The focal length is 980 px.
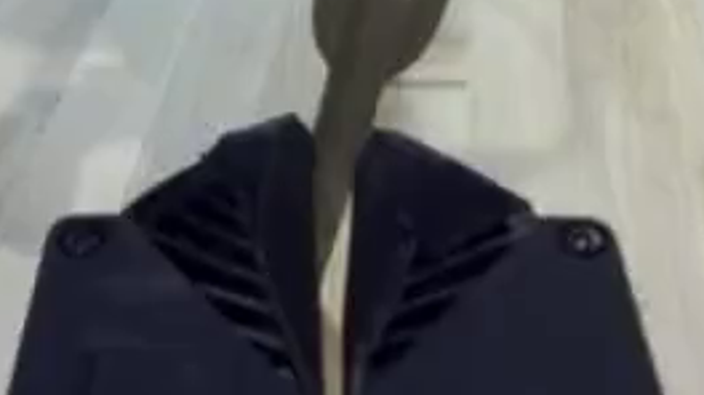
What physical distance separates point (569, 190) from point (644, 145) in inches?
1.78

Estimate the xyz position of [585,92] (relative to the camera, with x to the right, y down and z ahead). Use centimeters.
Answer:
(10.5, -4.8, 44.1)

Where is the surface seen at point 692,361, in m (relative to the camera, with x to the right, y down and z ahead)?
(0.116, 0.056, 0.344)

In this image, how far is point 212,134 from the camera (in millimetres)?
420

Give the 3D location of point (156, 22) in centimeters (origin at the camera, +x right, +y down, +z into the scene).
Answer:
(-9.8, -8.7, 47.7)

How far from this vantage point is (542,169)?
0.407m

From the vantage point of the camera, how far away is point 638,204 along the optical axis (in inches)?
15.53

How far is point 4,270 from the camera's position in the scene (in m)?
0.369

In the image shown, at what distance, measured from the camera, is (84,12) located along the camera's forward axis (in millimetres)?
482

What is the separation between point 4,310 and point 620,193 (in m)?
0.242

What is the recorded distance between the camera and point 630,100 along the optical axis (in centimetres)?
43.8

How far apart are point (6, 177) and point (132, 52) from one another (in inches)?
3.62

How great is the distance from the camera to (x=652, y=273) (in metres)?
0.371

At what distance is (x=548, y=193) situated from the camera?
39.7 centimetres

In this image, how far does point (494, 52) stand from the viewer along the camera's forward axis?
0.461 meters

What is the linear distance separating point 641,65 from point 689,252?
113 mm
